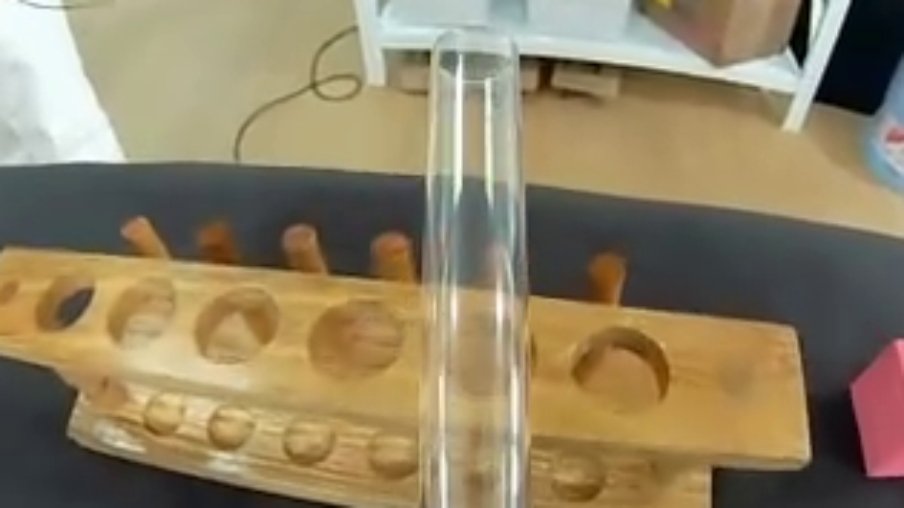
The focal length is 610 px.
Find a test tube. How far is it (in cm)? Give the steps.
Location: (477, 322)
Opposite edges: (422, 494), (525, 493)
Span in pixels = √((525 − 422)² + (494 − 493)²) = 103 px
True span ≈ 1.7 cm
Depth = focal length × true span / span in pixels = 610 × 1.7 / 103 = 10.1 cm
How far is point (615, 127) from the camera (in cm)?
142.9
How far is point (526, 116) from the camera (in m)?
1.449
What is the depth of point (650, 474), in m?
0.187
